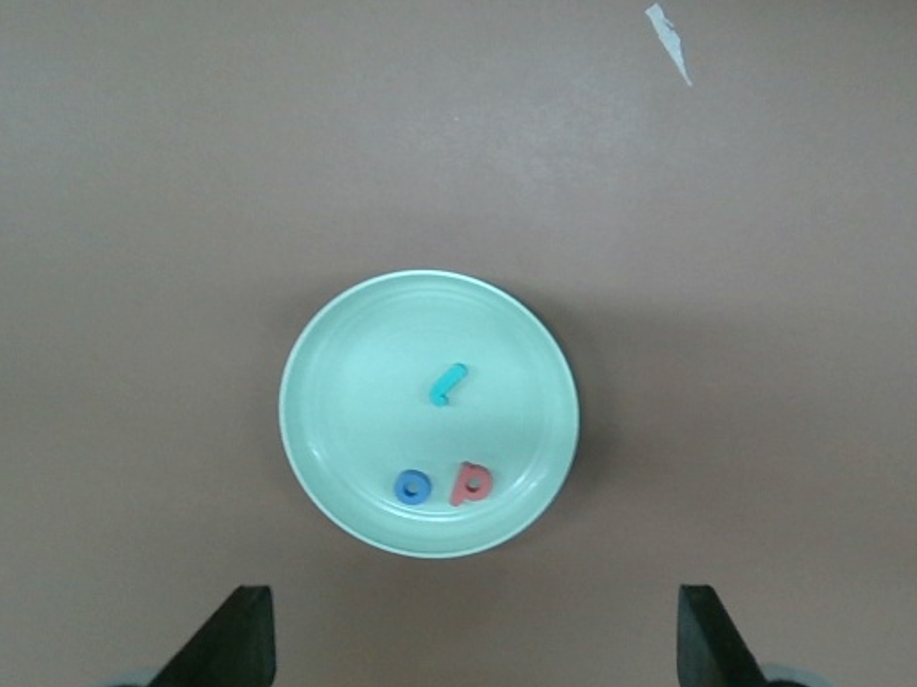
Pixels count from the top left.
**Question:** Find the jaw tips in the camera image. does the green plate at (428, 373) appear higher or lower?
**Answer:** higher

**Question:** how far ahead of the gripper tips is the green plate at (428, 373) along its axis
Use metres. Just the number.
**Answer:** 0.307

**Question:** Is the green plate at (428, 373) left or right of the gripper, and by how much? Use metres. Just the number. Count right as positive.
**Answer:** -0.054

